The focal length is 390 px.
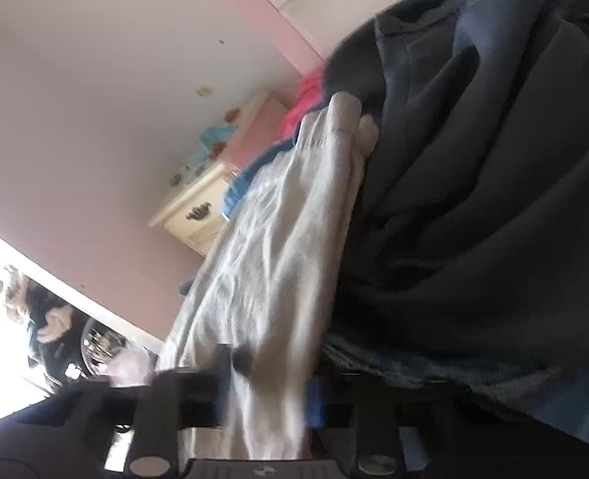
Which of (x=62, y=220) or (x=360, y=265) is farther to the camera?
(x=62, y=220)

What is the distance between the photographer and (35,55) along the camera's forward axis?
1.327m

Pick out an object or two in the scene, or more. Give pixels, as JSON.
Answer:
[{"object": "black garment", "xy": [505, 172]}]

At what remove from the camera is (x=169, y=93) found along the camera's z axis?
139.0 cm

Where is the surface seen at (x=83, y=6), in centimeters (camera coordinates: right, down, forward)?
(-75.6, -87.8, 111.1)

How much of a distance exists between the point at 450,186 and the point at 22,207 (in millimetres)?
1552

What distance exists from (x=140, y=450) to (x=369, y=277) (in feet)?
0.234

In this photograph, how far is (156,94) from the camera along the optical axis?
1408mm

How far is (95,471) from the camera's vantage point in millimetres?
50

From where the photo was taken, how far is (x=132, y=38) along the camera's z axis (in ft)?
3.944

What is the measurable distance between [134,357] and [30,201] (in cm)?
80.4

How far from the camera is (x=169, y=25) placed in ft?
3.726

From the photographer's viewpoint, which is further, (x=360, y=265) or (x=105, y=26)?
(x=105, y=26)

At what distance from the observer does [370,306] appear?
10.1 centimetres

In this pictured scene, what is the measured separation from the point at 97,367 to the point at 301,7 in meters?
1.666

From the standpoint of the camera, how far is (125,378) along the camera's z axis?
1.518m

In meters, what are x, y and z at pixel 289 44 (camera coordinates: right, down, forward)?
(-0.006, -0.545, 1.007)

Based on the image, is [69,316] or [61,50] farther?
[69,316]
